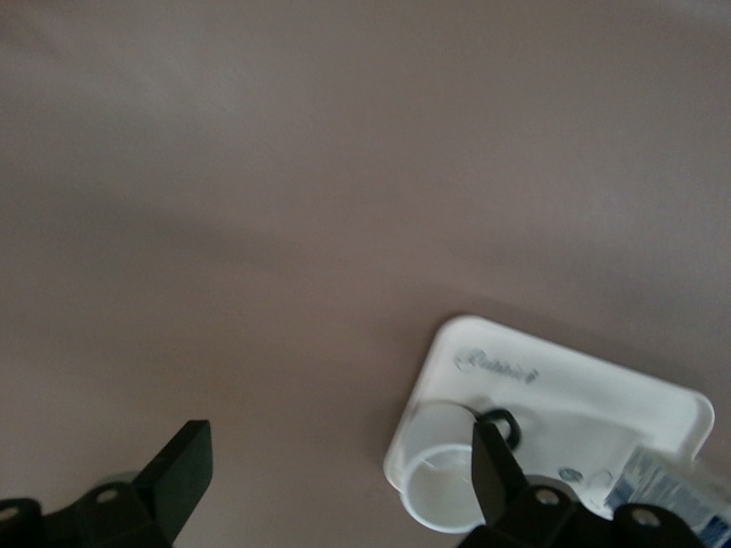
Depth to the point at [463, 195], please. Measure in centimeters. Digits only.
42.5

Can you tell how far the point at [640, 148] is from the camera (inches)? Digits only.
16.0

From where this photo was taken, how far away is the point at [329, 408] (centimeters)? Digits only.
48.4

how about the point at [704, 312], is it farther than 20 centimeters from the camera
Yes.

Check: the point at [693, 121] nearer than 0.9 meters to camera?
Yes.

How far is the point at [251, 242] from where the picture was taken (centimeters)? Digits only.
44.4

